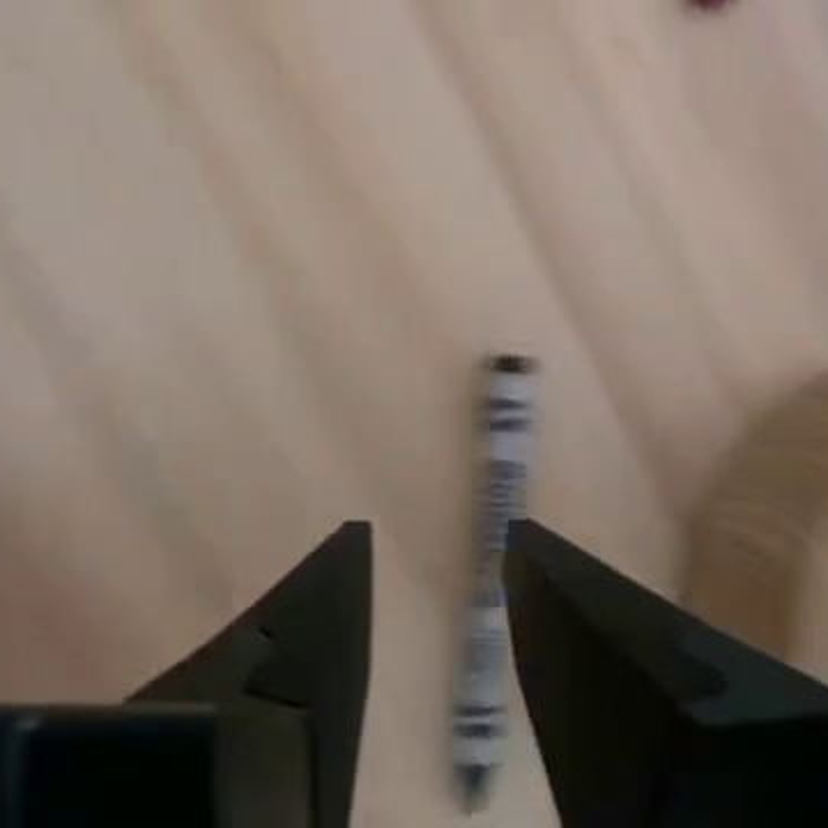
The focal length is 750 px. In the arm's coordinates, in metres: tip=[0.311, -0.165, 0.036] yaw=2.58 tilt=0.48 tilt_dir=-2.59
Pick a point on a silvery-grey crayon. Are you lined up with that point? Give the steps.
Silvery-grey crayon: pixel (500, 461)
Spot straight below the gripper: (380, 522)
Offset right in the picture ~ 0.026 m
Offset up in the picture ~ 0.013 m
Picture right, in the arm's axes = (cos(yaw), sin(yaw)) = (cos(2.58), sin(2.58)) = (-0.846, 0.533)
Picture up, in the arm's axes = (-sin(yaw), cos(yaw)) = (-0.533, -0.846)
Move = offset right * picture right + offset up * picture up = 0.026 * (-0.846, 0.533) + 0.013 * (-0.533, -0.846) = (-0.029, 0.003) m
New position = tip + move = (0.311, -0.165) + (-0.029, 0.003) = (0.282, -0.162) m
Distance to move = sqrt((-0.029)**2 + 0.003**2) = 0.029 m
Lined up (within 0.02 m)? 0.029 >= 0.02, so no
